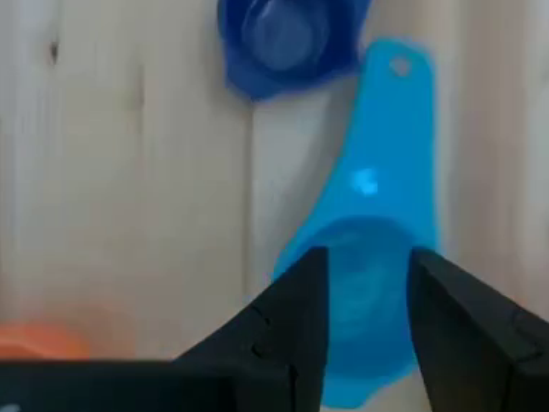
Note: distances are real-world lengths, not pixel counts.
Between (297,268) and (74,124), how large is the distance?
0.13 metres

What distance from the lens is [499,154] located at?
0.20 metres

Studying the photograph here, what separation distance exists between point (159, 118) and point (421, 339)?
0.440 feet

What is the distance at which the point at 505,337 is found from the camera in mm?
62

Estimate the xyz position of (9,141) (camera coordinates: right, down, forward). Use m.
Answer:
(-0.096, -0.024, 0.182)

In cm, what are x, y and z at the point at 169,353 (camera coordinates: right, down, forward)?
(-4.0, 5.7, 19.0)

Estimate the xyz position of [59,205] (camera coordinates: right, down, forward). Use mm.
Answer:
(-79, -1, 185)

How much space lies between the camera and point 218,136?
18.7 cm

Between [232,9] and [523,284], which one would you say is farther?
[523,284]

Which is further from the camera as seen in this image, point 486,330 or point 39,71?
point 39,71

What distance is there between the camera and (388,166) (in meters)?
0.17

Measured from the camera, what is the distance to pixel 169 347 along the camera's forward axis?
190mm

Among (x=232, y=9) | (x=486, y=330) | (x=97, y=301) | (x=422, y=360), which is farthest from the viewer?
(x=97, y=301)

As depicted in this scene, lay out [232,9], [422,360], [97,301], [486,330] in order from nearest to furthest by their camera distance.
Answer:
1. [486,330]
2. [422,360]
3. [232,9]
4. [97,301]

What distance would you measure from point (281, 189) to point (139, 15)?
86 mm

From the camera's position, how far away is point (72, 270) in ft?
0.61

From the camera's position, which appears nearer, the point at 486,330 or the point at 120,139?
the point at 486,330

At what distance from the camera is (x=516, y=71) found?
0.641ft

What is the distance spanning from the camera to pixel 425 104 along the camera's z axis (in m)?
0.18

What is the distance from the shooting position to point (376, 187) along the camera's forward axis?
0.568 ft

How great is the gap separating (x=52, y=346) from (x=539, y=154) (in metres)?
0.21

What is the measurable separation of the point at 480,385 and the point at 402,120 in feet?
0.43

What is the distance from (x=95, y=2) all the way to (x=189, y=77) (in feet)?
0.14
